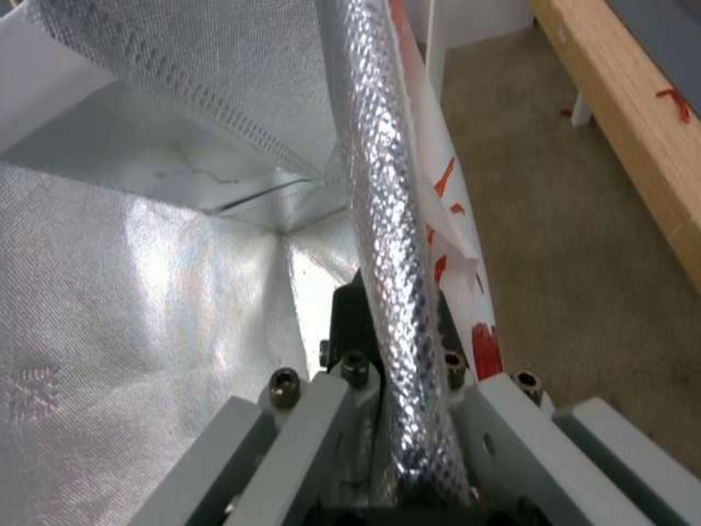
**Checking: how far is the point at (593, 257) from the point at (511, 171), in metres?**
0.300

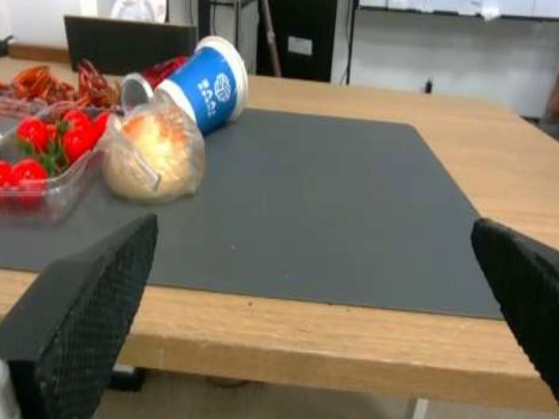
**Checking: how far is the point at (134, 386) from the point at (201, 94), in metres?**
0.876

